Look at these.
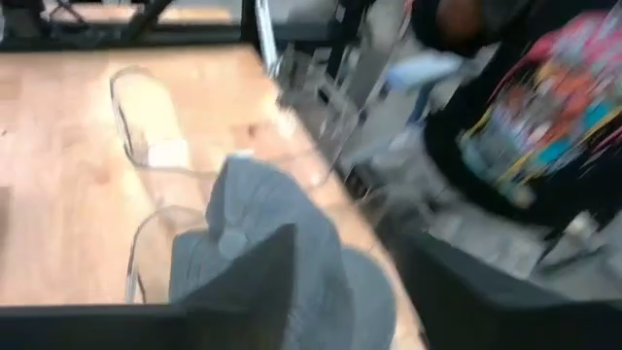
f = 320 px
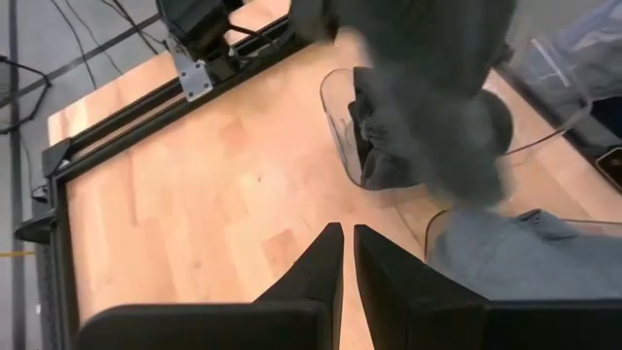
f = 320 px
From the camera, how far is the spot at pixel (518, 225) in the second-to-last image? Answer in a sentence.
The spot at pixel (518, 225) in the second-to-last image has a depth from the camera of 710 millimeters.
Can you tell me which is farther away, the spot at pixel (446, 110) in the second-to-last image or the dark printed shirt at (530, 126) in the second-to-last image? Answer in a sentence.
Looking at the spot at pixel (446, 110) in the second-to-last image and the dark printed shirt at (530, 126) in the second-to-last image, the one further back is the spot at pixel (446, 110) in the second-to-last image.
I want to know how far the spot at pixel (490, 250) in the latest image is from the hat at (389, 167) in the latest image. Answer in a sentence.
Between the spot at pixel (490, 250) in the latest image and the hat at (389, 167) in the latest image, the distance is 133 millimeters.
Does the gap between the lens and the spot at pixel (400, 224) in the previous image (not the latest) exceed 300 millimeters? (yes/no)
yes
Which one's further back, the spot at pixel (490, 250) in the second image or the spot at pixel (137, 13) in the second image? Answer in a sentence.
Of the spot at pixel (490, 250) in the second image and the spot at pixel (137, 13) in the second image, the camera is farther from the spot at pixel (137, 13) in the second image.
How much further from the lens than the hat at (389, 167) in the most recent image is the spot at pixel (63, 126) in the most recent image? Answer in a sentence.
From the camera, the spot at pixel (63, 126) in the most recent image is more distant than the hat at (389, 167) in the most recent image by 282 millimeters.
